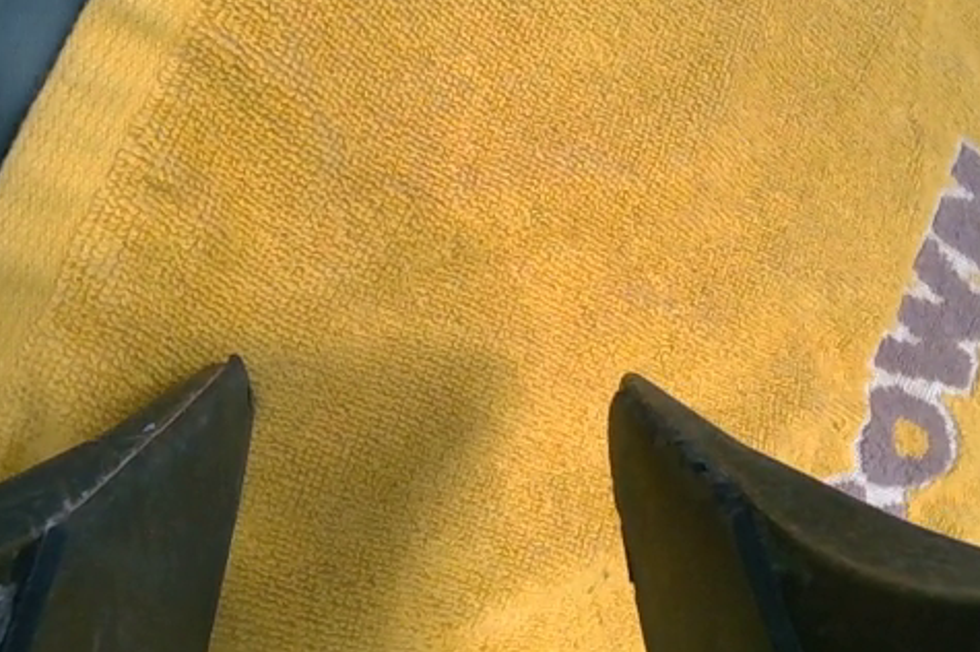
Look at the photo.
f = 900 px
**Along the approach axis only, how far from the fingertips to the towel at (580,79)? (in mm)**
60 mm.

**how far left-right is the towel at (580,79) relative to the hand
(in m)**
Right by 0.030 m.

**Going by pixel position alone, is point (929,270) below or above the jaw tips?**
Above.

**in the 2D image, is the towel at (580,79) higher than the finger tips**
Yes.

